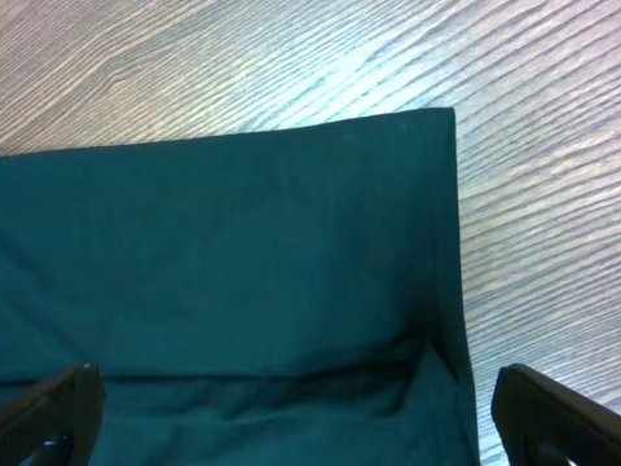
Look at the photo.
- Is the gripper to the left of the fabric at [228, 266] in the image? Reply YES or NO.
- NO
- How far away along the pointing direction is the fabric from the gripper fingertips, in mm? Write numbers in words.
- two hundred fifteen millimetres
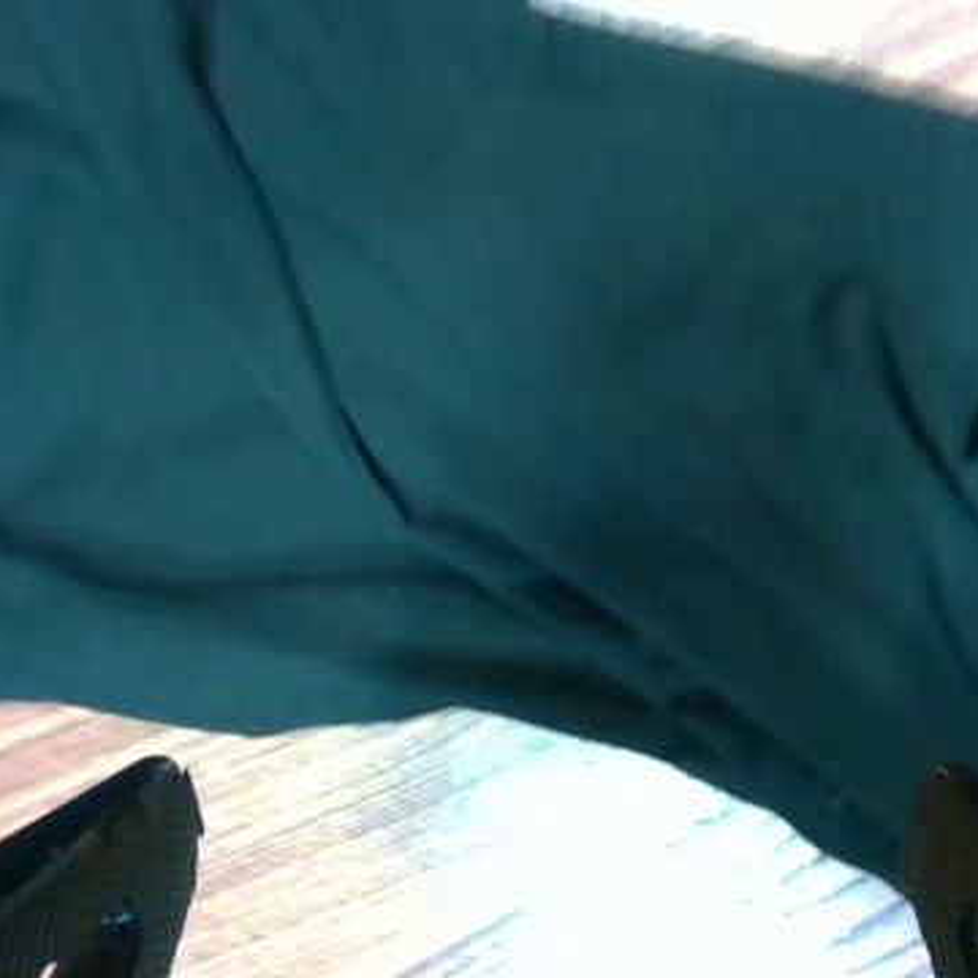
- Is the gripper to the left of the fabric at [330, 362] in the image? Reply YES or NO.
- NO
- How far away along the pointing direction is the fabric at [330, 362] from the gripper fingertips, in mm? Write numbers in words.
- one hundred twenty-four millimetres
